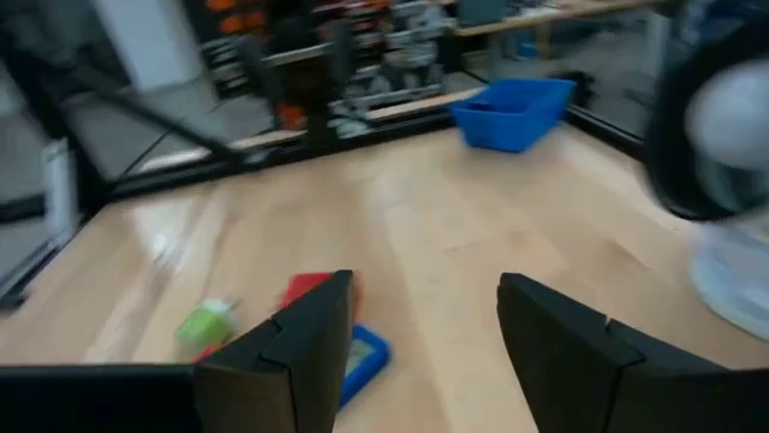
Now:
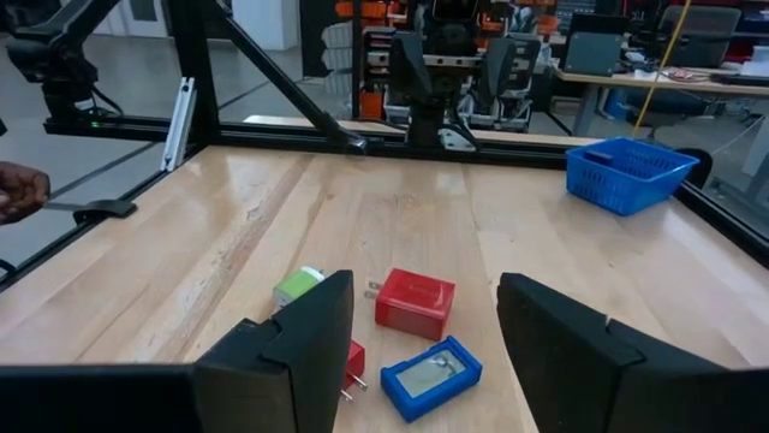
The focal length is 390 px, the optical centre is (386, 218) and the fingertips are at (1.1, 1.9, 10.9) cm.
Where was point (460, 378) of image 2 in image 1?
[371, 361]
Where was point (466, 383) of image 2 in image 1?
[377, 365]
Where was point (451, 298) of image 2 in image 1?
[360, 287]
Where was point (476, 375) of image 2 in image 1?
[384, 356]
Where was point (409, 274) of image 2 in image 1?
[313, 276]
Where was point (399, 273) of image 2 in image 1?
[302, 278]
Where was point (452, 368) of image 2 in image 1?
[362, 356]
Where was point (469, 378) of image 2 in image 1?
[378, 360]
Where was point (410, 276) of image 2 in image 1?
[312, 277]
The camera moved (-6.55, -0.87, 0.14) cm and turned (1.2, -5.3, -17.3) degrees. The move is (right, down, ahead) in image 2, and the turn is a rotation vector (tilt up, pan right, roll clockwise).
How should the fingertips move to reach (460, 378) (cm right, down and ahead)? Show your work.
In image 1: (371, 361)
Lens distortion: small
Without the rotation = (371, 361) rotated by (-1.2, 5.3, 17.3) degrees = (363, 364)
Parallax in x = 363 - 460 = -97 px
Pixels from centre = 363 - 386 = -23 px
Depth = (focal length * move right - pixels from centre * move ahead) / parallax = (390 * (-6.55) - (-23) * 0.14) / (-97) = (-2554.5 - (-3.22)) / (-97) = -2551.28 / (-97) = 26.3 cm
Right of the camera = (x - centre x) * depth / focal length = (460 - 386) * 26.3 / 390 = 5.0 cm
Down from the camera = (y - centre y) * depth / focal length = (378 - 218) * 26.3 / 390 = 10.8 cm
From the fingertips = (right, down, depth) - fingertips = (5.0, 10.8, 26.3) - (1.1, 1.9, 10.9) = (3.9, 8.9, 15.4) cm
Between the fingers? no
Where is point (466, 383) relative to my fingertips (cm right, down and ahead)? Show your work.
In image 1: (377, 365)
Lens distortion: small
Without the rotation = (377, 365) rotated by (-1.2, 5.3, 17.3) degrees = (368, 370)
Parallax in x = 368 - 466 = -98 px
Pixels from centre = 368 - 386 = -18 px
Depth = (focal length * move right - pixels from centre * move ahead) / parallax = (390 * (-6.55) - (-18) * 0.14) / (-98) = (-2554.5 - (-2.52)) / (-98) = -2551.98 / (-98) = 26.0 cm
Right of the camera = (x - centre x) * depth / focal length = (466 - 386) * 26.0 / 390 = 5.3 cm
Down from the camera = (y - centre y) * depth / focal length = (383 - 218) * 26.0 / 390 = 11.0 cm
From the fingertips = (right, down, depth) - fingertips = (5.3, 11.0, 26.0) - (1.1, 1.9, 10.9) = (4.2, 9.1, 15.1) cm
Between the fingers? no
